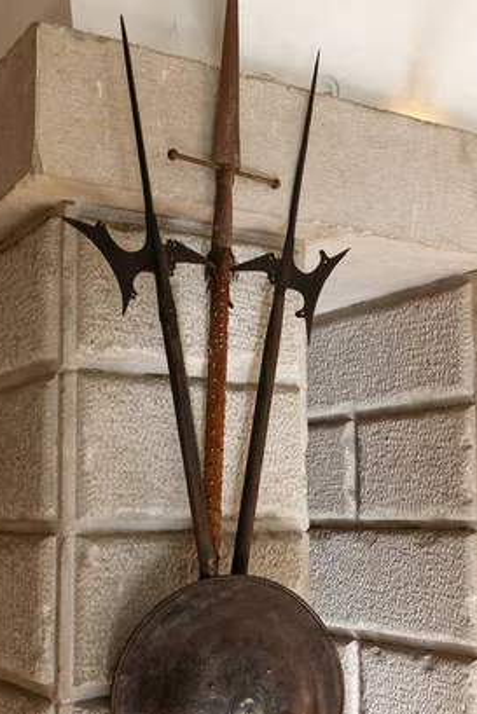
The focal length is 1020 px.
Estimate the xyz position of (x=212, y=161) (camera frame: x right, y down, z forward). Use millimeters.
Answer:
(-39, -290, 1534)

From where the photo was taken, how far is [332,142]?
5.58 feet

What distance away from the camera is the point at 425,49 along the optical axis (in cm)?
187

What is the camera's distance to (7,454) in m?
1.61

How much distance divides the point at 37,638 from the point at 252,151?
800mm

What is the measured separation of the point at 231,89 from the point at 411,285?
0.70m

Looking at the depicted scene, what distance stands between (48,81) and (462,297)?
90cm

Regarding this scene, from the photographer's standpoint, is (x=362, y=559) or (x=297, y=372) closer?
(x=297, y=372)

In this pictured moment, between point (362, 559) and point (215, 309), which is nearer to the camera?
point (215, 309)

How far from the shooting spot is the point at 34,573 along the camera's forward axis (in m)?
1.46

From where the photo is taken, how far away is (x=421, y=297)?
205 cm

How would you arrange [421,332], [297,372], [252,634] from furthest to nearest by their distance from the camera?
[421,332] → [297,372] → [252,634]

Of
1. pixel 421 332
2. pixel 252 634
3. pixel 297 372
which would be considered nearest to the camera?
pixel 252 634

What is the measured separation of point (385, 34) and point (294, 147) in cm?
34

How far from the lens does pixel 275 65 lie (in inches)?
69.2

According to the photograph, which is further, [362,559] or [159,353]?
[362,559]

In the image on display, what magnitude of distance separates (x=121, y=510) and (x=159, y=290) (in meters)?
0.32

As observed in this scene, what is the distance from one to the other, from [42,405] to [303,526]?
18.2 inches

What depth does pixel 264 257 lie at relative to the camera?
62.9 inches

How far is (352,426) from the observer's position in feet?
7.25

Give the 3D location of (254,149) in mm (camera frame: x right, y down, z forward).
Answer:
(24, -321, 1605)

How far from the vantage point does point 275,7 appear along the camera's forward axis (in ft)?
5.67

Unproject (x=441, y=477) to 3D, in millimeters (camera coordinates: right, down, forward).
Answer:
(384, 229, 1938)
